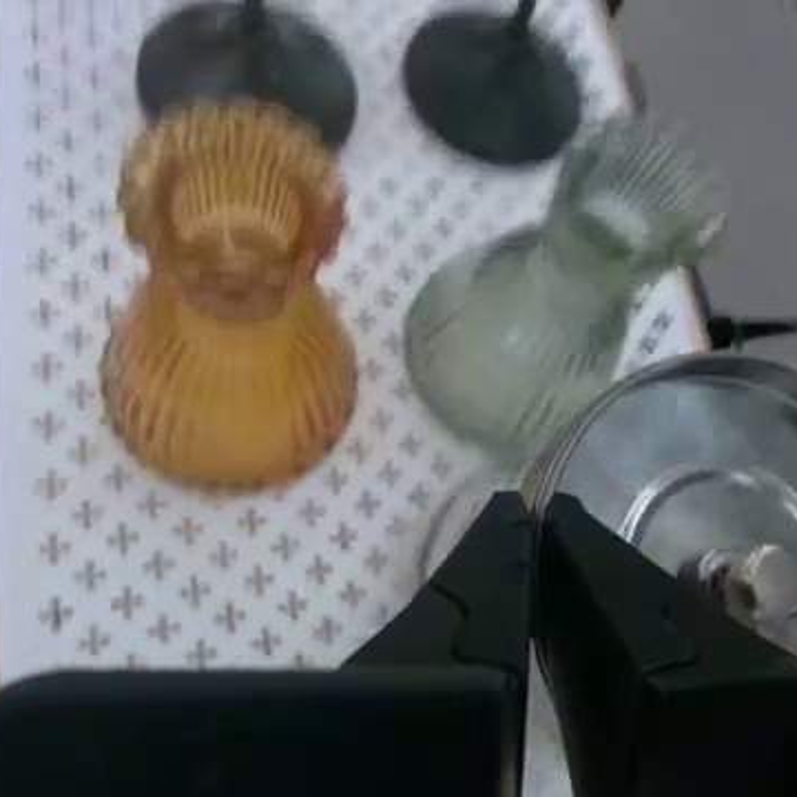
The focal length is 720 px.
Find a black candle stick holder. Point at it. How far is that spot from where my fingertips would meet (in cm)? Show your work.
Where the fingertips would meet: pixel (539, 529), depth ≈ 10.9 cm
Black candle stick holder: pixel (226, 52), depth ≈ 22.8 cm
Forward = object depth - fingertip depth = 22.8 - 10.9 = 11.9 cm
Right of the fingertips ≈ -8.8 cm
Down from the fingertips ≈ -13.1 cm
Distance = sqrt(forward^2 + right^2 + down^2) = sqrt(11.9^2 + (-8.8)^2 + (-13.1)^2) = 19.8 cm
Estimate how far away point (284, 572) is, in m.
0.192
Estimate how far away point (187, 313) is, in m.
0.160
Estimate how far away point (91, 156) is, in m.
0.215
